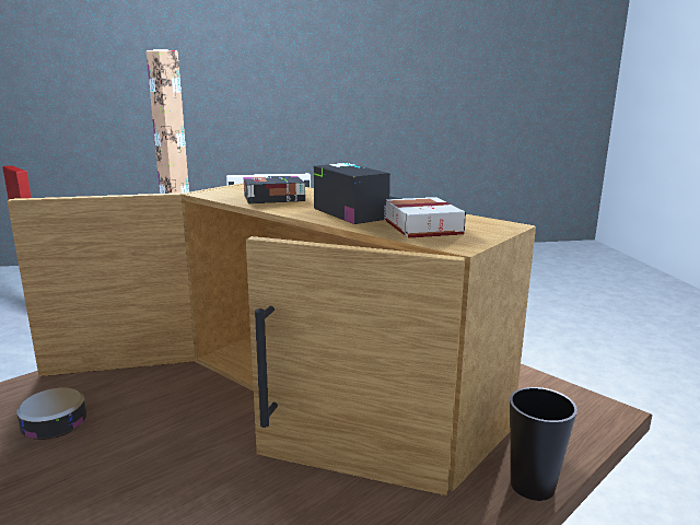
<question>Say how far the cup at pixel (538,440) is from the can at pixel (51,413).</question>
<answer>631 mm.</answer>
<question>Camera distance of the can at pixel (51,413)?</question>
<answer>779 mm.</answer>
<question>How far is the spot at (41,243) from the box at pixel (351,191)?</question>
<answer>503 mm.</answer>
<question>How far does the camera sit from the box at pixel (351,191)?</question>
<answer>720 mm.</answer>
<question>depth check: the spot at (639,430) beyond the cup at pixel (538,440)? Reply YES or NO.</question>
<answer>YES.</answer>
<question>Camera distance of the spot at (35,305)?</question>
<answer>904 mm.</answer>
<question>Which is further off, the spot at (201,296) or the spot at (535,466)?</question>
<answer>The spot at (201,296).</answer>
